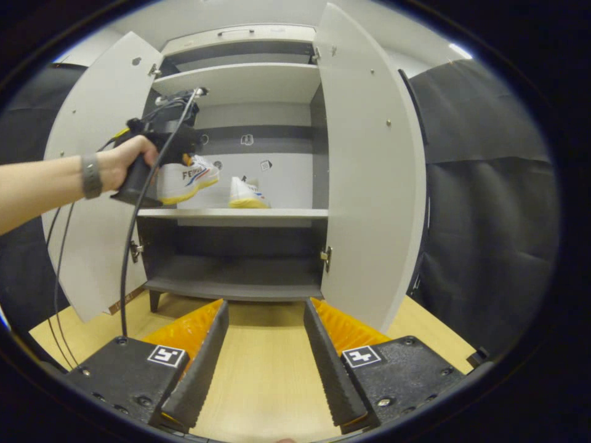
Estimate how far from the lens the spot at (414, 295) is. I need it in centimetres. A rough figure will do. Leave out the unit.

103

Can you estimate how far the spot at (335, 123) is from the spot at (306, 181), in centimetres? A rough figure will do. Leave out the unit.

33

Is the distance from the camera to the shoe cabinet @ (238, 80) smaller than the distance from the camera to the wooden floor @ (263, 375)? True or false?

false

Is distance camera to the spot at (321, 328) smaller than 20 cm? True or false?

true

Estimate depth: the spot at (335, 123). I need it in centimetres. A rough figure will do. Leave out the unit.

34

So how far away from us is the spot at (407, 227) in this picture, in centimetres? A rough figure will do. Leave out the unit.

17

